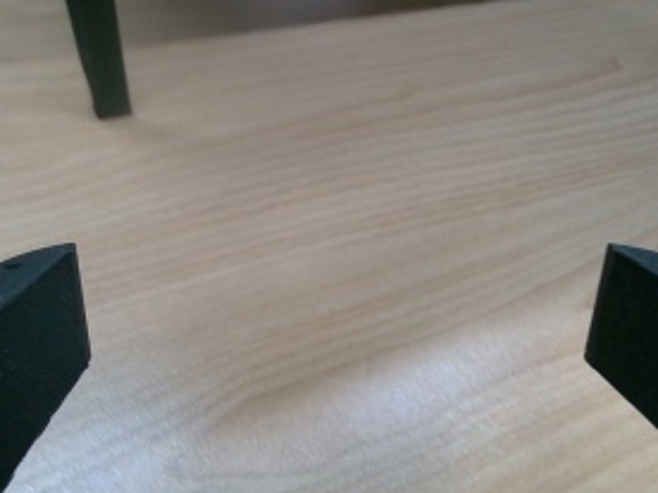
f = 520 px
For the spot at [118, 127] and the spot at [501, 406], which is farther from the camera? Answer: the spot at [118, 127]
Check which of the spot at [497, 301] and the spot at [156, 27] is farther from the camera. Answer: the spot at [156, 27]
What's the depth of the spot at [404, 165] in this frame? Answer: about 279mm
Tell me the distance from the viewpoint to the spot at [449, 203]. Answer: about 261mm
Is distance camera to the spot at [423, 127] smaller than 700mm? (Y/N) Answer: Y
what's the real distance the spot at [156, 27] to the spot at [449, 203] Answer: about 258mm
